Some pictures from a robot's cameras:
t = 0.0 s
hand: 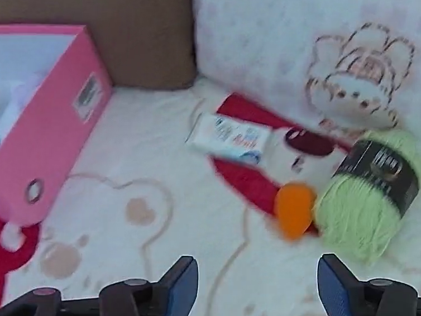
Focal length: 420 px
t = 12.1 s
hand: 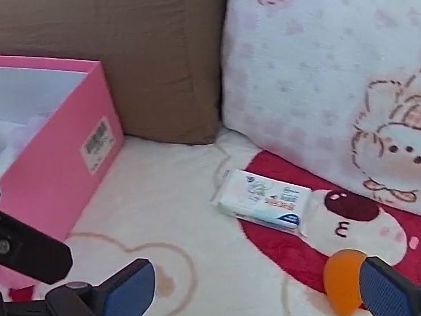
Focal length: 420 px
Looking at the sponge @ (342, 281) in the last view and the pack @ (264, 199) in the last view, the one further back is the pack.
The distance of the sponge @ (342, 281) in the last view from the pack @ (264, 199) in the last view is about 4.2 inches.
